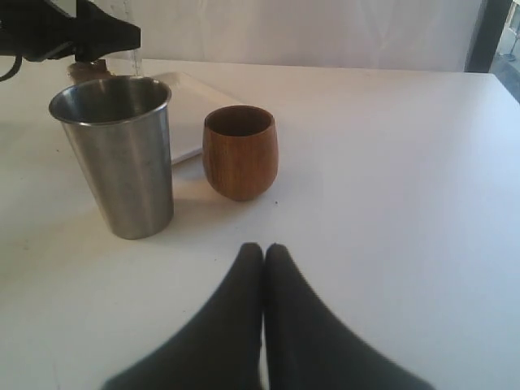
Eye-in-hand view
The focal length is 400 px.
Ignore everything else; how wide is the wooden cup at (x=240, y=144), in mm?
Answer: 69 mm.
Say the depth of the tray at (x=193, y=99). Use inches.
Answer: 23.6 in.
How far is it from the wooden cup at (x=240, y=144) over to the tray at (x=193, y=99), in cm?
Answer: 28.2 cm.
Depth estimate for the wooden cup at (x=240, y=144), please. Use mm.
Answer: 344 mm.
